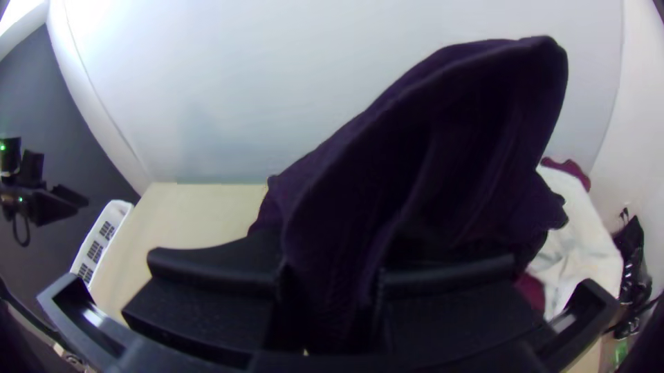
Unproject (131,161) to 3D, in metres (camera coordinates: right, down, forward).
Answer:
(-1.097, 0.016, 0.954)

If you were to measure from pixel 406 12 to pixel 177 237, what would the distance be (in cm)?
68.1

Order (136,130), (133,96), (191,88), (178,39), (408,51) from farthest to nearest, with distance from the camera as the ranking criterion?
(136,130), (133,96), (191,88), (178,39), (408,51)

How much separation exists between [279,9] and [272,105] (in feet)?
0.735

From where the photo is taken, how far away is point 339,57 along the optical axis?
42.3 cm

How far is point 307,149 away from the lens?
1.960 ft

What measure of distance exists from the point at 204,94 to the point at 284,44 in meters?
0.279

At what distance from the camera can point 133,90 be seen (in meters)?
0.590

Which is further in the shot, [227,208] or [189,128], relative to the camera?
[189,128]

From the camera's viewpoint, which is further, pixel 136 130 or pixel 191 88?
pixel 136 130

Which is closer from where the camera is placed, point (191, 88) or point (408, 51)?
point (408, 51)

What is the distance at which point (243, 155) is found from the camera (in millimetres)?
669

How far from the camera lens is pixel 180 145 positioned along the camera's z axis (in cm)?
71.5

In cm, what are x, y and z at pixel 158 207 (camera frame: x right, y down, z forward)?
(-54.7, 15.4, 58.6)

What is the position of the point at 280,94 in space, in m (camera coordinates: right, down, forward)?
(-0.116, -0.141, 0.507)

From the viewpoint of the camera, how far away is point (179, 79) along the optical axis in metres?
0.528

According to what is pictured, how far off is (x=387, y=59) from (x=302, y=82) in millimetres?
181

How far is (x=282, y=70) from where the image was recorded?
18.28 inches

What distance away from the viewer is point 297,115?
1.756 ft

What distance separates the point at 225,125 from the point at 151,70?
31.1cm

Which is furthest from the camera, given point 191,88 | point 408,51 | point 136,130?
point 136,130

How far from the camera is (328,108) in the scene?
0.506 meters

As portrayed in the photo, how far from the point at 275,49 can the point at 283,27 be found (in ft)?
0.171
